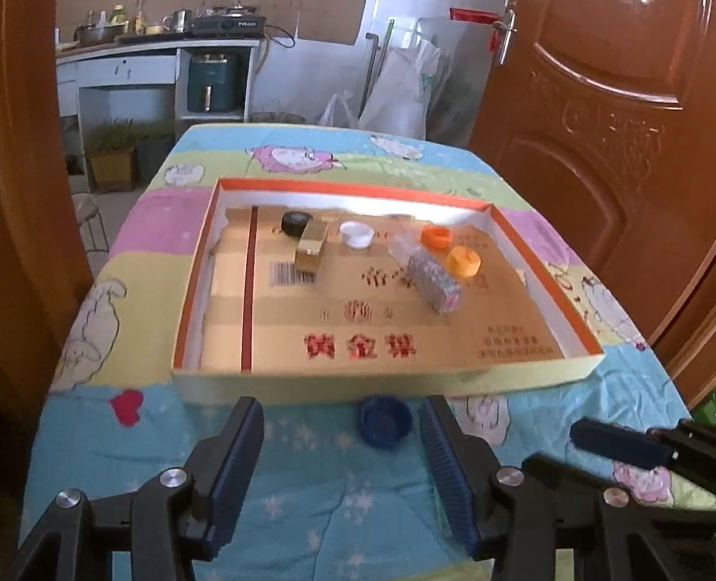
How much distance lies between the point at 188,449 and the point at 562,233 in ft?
2.782

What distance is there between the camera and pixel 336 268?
0.982 feet

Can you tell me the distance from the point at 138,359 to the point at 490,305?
272 mm

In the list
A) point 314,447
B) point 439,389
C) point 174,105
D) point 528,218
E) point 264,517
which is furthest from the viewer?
point 174,105

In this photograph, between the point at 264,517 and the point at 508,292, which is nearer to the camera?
the point at 264,517

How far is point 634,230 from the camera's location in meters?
0.570

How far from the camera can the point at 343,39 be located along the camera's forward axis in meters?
1.737

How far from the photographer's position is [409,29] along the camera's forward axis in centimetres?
176.3

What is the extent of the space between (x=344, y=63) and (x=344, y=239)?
191.7 centimetres

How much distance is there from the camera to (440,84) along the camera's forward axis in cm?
151.1

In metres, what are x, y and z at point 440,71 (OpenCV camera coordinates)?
(0.373, -0.974, 1.431)

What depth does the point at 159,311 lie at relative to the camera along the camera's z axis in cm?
23.3

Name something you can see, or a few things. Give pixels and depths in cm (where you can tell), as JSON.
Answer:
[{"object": "gold block", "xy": [310, 251], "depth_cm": 27.6}, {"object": "white cap", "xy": [356, 234], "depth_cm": 32.5}, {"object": "blue cap", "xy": [386, 419], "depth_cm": 20.1}, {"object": "blanket", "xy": [324, 516], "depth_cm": 16.0}, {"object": "black cap", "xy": [297, 223], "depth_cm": 32.6}, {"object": "clear packet", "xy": [431, 281]}]

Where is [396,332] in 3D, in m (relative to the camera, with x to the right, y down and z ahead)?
(0.027, 0.029, 0.263)

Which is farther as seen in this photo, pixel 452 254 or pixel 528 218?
pixel 528 218

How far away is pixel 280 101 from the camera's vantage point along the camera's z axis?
1.850m

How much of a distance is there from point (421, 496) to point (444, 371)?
0.233 feet

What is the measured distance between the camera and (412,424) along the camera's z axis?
204 mm
